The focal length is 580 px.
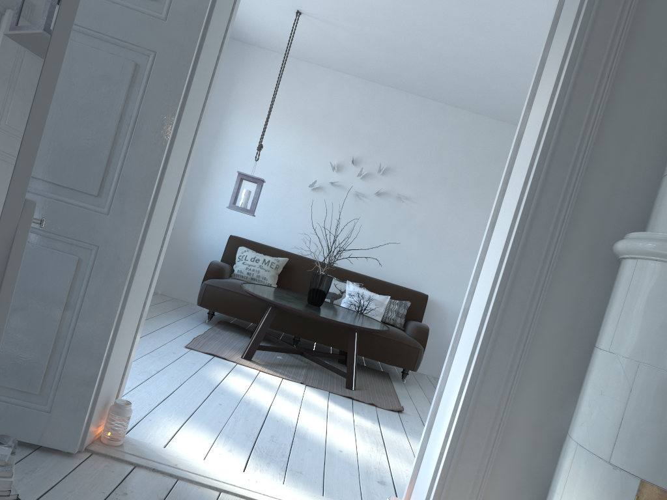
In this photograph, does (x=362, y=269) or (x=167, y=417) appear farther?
(x=362, y=269)

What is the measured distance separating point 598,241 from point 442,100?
419 centimetres

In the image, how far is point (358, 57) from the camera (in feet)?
18.0

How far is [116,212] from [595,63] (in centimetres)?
180

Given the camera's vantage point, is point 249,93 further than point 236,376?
Yes

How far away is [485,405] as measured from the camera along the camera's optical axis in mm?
2118

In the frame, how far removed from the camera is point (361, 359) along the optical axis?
5946 millimetres

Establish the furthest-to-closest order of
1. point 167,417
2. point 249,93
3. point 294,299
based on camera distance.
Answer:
point 249,93 > point 294,299 > point 167,417

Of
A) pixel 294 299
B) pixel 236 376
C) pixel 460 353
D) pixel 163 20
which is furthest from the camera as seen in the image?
pixel 294 299

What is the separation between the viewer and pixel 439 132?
6110mm

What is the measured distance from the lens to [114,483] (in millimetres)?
2015

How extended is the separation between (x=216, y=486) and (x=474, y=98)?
4.62 m

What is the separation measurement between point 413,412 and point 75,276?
294cm

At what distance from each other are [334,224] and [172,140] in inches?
159

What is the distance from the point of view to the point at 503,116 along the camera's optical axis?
595cm

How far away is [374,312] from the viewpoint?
5.55m

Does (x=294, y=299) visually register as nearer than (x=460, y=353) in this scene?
No

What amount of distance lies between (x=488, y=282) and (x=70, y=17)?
1.62m

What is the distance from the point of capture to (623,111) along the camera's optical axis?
2.15 meters

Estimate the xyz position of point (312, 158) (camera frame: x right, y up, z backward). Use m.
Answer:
(-0.22, 1.08, -6.12)

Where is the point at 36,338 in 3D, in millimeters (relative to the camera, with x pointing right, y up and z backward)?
(-1052, -278, -2047)

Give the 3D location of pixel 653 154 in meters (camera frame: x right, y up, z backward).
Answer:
(1.19, 0.39, -2.15)

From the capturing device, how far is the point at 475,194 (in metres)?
6.12
